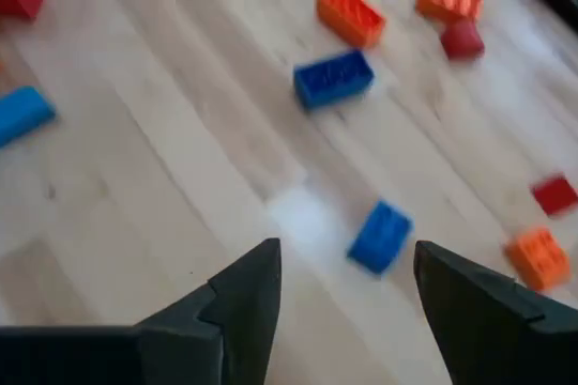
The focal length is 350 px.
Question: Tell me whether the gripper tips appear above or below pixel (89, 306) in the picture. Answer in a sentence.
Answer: The gripper tips appear above pixel (89, 306) in the picture.

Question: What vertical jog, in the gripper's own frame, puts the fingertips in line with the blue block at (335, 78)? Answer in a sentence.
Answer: Go 4.5 cm up.

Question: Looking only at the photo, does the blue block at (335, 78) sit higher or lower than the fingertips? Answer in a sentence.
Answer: The blue block at (335, 78) is higher in the photo.

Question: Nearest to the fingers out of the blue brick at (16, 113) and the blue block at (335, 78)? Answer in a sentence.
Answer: The blue block is the closer one.

